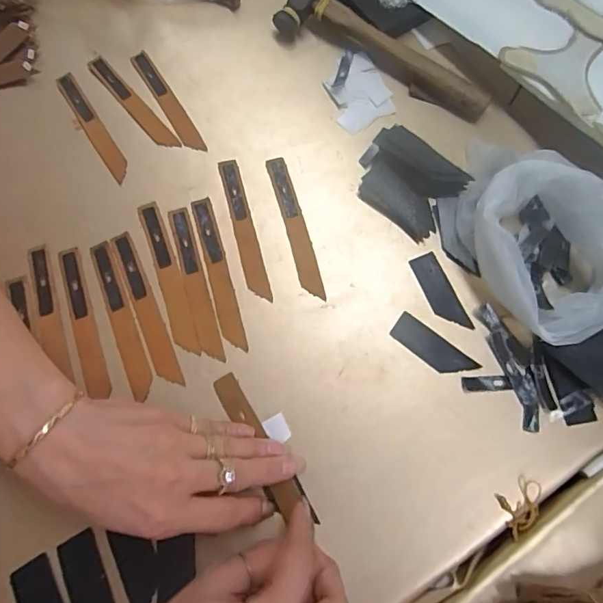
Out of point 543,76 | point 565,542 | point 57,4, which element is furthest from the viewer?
point 57,4

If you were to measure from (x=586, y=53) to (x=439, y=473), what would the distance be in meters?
0.36

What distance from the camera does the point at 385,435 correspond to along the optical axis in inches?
13.30

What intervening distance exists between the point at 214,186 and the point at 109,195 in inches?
3.48

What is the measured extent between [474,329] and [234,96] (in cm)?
29.3

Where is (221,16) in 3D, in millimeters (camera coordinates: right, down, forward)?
(-83, -293, 412)

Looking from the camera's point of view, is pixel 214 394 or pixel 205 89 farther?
pixel 205 89

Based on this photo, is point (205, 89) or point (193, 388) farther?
point (205, 89)

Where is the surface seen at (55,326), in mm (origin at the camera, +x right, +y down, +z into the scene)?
(-184, 15, 339)

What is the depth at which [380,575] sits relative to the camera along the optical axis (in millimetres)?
319

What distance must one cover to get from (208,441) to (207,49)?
353 millimetres

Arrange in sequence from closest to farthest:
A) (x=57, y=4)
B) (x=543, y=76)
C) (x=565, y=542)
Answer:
(x=565, y=542)
(x=543, y=76)
(x=57, y=4)

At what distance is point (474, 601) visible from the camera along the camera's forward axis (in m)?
0.31

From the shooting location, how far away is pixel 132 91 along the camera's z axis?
38.6 centimetres

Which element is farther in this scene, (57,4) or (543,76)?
(57,4)

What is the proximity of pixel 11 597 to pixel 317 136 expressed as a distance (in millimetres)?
386

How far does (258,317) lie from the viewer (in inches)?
13.70

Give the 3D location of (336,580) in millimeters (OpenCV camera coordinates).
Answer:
(20, 154, 287)

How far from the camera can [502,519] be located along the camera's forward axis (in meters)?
0.33

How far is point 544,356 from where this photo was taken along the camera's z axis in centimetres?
34.1

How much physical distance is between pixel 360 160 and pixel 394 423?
21.3 centimetres

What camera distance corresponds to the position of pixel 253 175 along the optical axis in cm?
37.4

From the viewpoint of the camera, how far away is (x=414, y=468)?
33.4 cm
